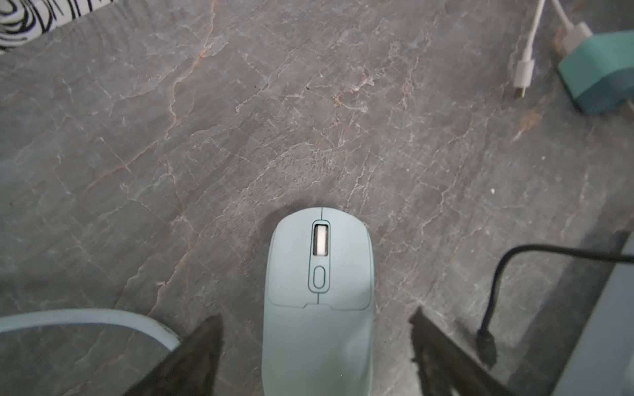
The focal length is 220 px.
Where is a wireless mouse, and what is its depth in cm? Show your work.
Location: (318, 336)
Endpoints: (265, 300), (374, 304)
Apparent span = √((374 − 265)² + (304 − 300)²) = 109 px
Real span ≈ 5.4 cm
Depth = focal length × real span ÷ apparent span = 220 × 5.4 ÷ 109 = 10.9 cm
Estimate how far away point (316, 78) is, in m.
0.186
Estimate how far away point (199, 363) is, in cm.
7.8
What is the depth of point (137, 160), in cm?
16.9
